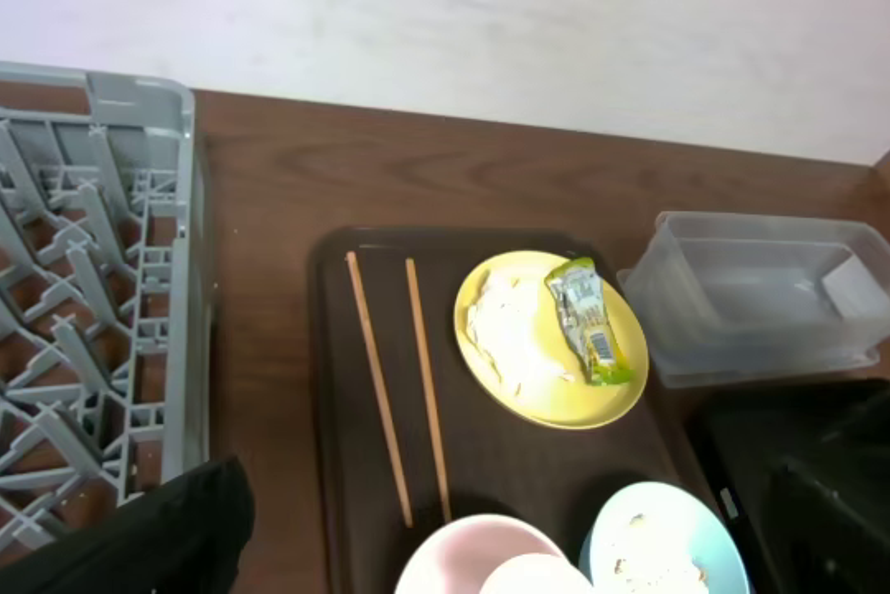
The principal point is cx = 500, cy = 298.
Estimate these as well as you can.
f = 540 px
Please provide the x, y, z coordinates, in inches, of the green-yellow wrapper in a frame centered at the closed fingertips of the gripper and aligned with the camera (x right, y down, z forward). (2.7, -2.0, 16.3)
